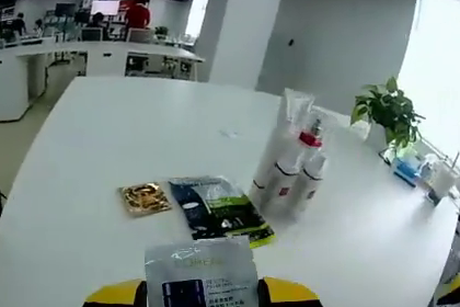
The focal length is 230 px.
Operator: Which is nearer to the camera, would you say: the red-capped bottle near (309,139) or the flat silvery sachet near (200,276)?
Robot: flat silvery sachet
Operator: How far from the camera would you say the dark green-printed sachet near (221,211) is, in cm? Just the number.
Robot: 32
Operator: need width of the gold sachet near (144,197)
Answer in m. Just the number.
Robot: 0.06
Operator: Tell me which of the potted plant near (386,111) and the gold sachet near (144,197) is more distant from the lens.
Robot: potted plant
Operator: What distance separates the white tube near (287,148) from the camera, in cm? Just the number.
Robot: 30
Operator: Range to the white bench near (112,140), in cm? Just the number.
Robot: 42
